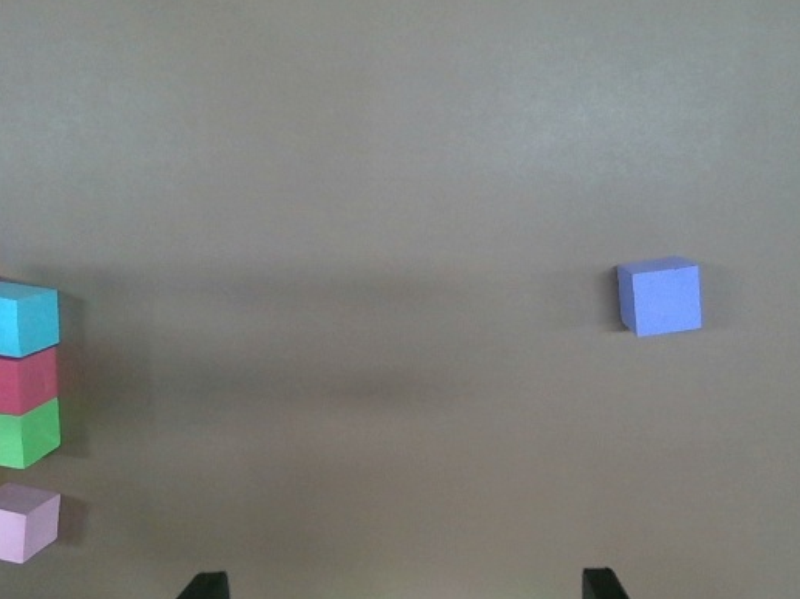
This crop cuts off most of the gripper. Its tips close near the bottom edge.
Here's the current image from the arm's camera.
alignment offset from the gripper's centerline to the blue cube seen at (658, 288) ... 8.1 inches to the right; 3.1 inches up
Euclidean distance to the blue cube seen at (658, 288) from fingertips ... 17.6 inches
